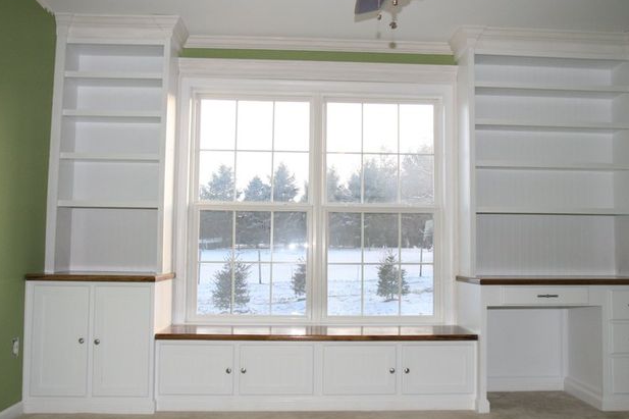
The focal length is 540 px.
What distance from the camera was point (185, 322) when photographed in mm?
3976

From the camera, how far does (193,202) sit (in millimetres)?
4073

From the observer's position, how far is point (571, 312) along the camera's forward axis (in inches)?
155

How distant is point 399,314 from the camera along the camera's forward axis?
402 centimetres

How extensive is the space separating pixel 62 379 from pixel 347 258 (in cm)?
206

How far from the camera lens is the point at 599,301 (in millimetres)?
3510

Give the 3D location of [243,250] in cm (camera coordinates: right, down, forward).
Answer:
(-53, 31, 405)

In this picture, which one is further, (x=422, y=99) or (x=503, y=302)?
(x=422, y=99)

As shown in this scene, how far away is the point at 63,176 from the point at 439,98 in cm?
281

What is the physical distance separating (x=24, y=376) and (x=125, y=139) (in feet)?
5.70

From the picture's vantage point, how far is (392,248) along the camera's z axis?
4061 millimetres

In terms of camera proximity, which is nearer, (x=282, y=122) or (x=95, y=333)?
(x=95, y=333)

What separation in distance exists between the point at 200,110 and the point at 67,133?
3.08 ft

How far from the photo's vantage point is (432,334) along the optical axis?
3.53 m

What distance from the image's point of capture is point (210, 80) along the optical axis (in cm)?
407

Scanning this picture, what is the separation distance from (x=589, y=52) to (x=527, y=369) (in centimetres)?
240

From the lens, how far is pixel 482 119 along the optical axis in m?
3.79

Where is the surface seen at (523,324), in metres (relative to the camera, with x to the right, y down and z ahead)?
(1.59, 0.88, 4.01)

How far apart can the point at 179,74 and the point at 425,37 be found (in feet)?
6.07

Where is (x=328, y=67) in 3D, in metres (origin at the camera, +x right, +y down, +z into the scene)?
(0.11, -1.07, 4.06)
